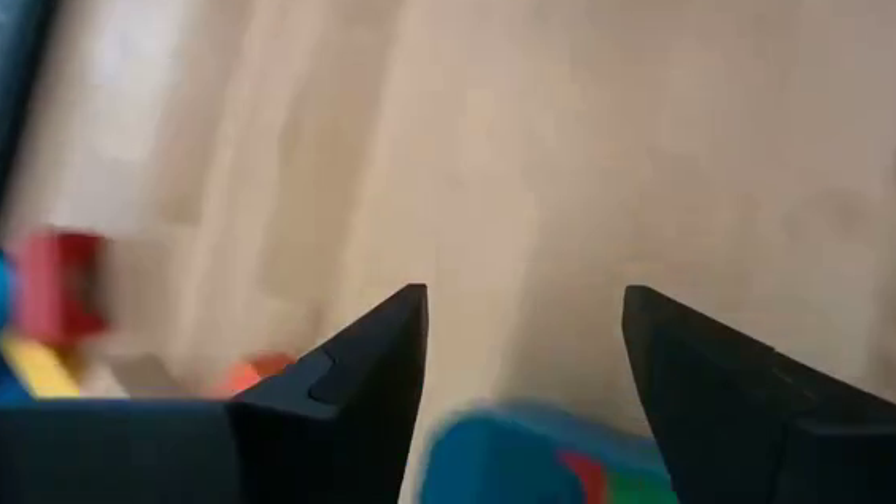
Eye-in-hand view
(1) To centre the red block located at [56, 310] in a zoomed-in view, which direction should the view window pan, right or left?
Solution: left
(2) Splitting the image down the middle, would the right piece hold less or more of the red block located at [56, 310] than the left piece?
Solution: less
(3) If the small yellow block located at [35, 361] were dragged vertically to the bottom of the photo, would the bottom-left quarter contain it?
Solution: yes
